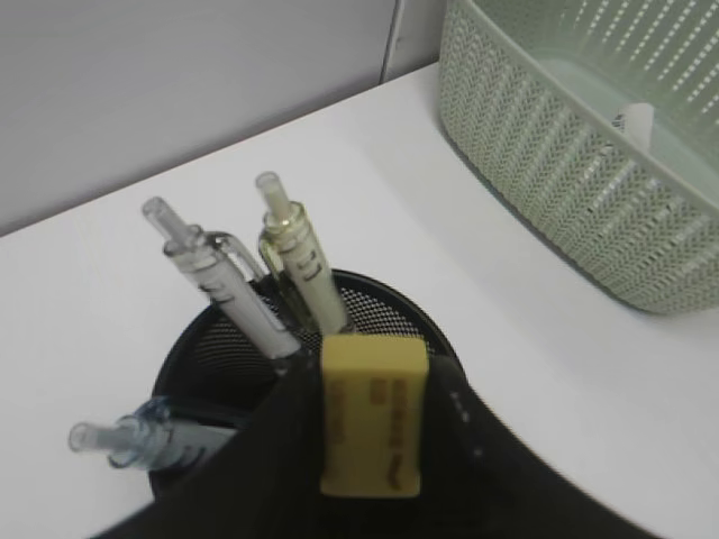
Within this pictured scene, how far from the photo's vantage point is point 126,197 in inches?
11.15

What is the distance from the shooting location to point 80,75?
23.1cm

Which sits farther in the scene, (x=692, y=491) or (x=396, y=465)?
(x=692, y=491)

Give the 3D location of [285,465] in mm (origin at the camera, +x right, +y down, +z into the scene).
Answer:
(-10, 30, 78)

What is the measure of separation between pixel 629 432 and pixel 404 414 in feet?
0.623

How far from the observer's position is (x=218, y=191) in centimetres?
29.2

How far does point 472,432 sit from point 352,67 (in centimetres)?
28.7

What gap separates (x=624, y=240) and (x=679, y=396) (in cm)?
8.2

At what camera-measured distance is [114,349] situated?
243 mm

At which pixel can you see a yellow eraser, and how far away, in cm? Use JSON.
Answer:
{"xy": [374, 432], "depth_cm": 10.9}

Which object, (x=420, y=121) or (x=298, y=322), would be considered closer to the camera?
(x=298, y=322)

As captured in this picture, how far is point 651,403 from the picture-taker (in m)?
0.259

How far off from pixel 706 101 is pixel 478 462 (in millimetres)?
344

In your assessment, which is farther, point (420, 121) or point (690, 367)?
point (420, 121)

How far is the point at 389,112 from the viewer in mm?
337

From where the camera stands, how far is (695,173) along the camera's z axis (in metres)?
0.339

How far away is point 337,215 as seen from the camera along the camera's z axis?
0.294 m

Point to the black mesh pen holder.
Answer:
(185, 348)

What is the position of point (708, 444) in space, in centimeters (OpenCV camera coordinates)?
(15.8, 8.8, 25.2)
